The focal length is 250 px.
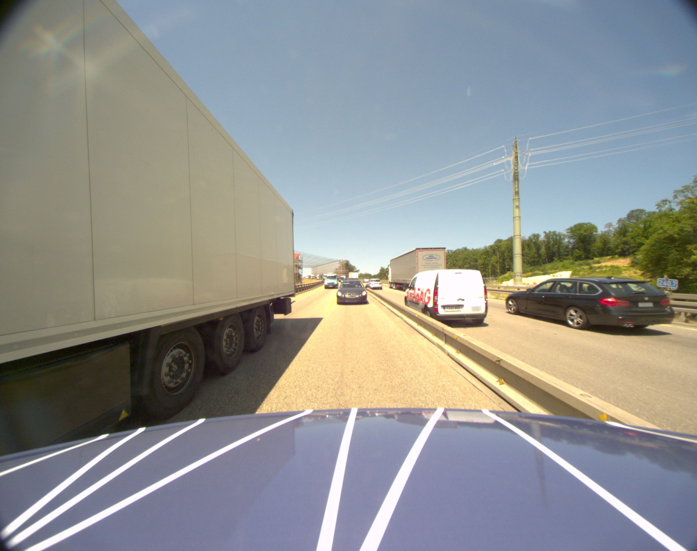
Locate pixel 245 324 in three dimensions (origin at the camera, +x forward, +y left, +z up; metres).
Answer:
(5.14, 2.06, -0.99)

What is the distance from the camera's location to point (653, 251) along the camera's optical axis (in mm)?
45510

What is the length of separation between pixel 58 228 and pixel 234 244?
2.66m

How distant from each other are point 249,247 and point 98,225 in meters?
2.96

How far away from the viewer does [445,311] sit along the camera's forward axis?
6.28m

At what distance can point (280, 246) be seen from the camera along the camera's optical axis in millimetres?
7228

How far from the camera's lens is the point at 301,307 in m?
15.0

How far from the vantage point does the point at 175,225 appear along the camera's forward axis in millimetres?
3000

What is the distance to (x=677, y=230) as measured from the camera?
4028 centimetres

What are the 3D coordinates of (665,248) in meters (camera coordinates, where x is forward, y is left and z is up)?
(44.29, -56.96, 4.78)

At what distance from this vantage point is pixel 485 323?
575 centimetres

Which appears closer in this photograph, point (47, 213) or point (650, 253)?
point (47, 213)

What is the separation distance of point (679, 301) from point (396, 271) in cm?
2612

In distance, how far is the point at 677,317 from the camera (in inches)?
190

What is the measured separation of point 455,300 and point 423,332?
1.26 metres

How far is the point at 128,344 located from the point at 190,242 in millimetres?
1391

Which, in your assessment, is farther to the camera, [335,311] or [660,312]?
[335,311]

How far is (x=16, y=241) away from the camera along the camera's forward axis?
5.22ft

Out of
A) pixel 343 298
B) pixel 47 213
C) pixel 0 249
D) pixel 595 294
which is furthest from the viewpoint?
pixel 343 298

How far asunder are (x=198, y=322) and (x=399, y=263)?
2708cm

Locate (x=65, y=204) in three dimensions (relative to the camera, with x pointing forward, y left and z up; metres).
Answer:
(1.87, 2.01, 0.50)

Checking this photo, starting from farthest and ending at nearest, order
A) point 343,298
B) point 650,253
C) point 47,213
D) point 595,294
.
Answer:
1. point 650,253
2. point 343,298
3. point 595,294
4. point 47,213

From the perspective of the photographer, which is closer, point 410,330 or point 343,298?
point 410,330
